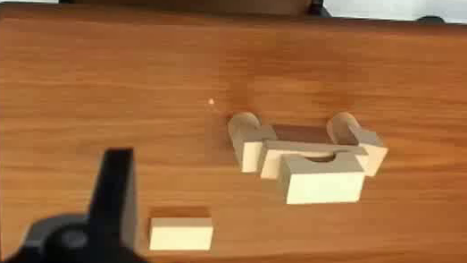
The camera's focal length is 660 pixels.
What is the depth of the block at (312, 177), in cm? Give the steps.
True size ≈ 7.3 cm
Opposite edges: (278, 179), (365, 176)
Size in the image = √((365 − 278)² + (179 − 176)²) = 87 px
Distance = focal length × true size / size in the image = 660 × 7.3 / 87 = 55.4 cm
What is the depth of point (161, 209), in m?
0.67
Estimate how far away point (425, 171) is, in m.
0.69
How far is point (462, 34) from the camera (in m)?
0.61
